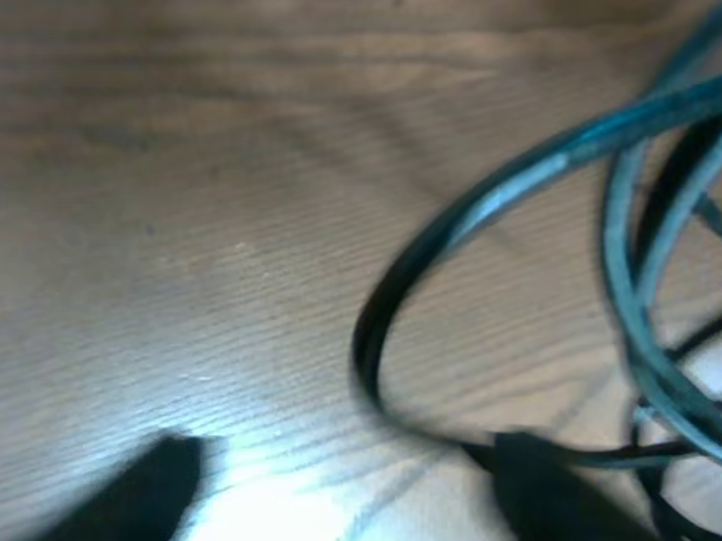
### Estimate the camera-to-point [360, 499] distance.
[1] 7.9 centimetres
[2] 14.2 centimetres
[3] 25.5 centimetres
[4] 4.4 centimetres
[3]

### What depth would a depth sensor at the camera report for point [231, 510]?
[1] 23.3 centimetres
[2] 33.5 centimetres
[1]

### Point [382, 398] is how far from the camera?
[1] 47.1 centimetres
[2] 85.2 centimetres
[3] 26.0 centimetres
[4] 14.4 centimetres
[3]

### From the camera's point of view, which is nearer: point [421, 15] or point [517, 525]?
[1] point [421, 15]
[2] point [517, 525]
[2]

